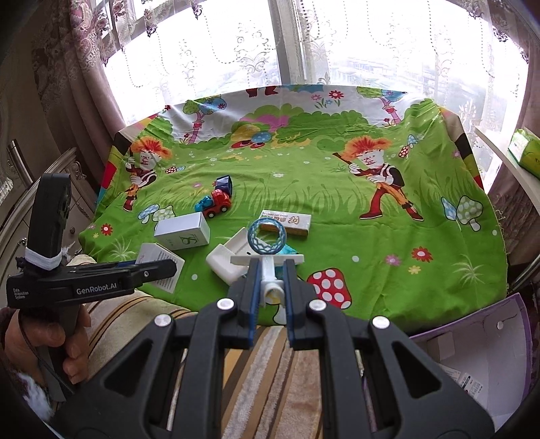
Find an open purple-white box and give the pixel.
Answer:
(472, 355)

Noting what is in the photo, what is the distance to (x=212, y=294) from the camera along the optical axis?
10.01 inches

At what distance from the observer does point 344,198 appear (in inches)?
13.91

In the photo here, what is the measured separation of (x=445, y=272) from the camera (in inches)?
8.25

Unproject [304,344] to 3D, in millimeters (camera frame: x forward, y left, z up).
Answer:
(67, -12, -51)

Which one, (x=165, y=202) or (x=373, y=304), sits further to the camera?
(x=165, y=202)

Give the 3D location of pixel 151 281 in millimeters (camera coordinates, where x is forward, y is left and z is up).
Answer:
(159, 112, -66)

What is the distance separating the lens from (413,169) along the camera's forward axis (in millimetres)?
335

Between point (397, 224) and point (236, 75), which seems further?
point (236, 75)

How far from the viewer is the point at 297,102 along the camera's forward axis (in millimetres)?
564

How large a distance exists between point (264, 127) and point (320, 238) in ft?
1.329

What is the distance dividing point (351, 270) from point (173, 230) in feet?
0.871

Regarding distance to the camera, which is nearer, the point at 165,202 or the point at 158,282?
the point at 158,282

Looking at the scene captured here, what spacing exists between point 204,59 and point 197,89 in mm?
124

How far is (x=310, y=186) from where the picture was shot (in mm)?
389

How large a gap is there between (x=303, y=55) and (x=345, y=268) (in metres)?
0.626

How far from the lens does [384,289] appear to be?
22.0 centimetres

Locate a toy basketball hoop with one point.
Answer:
[268, 238]

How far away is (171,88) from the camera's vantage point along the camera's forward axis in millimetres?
643
